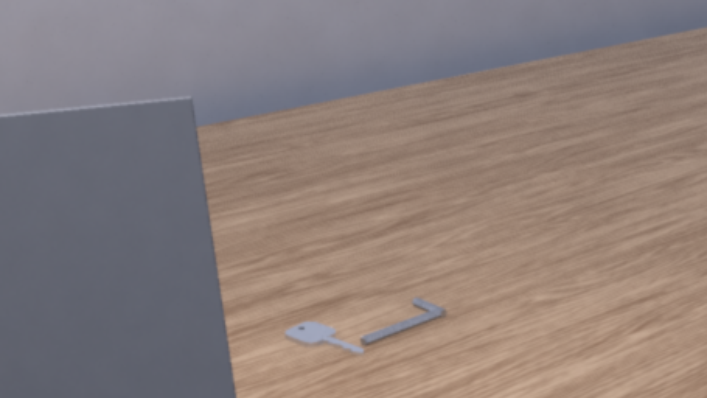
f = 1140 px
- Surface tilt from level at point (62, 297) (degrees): 68°
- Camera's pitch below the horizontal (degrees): 18°
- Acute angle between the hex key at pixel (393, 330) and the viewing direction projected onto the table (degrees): 49°
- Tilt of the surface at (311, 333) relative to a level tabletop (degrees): 0°
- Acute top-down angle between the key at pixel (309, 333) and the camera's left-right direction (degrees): 41°
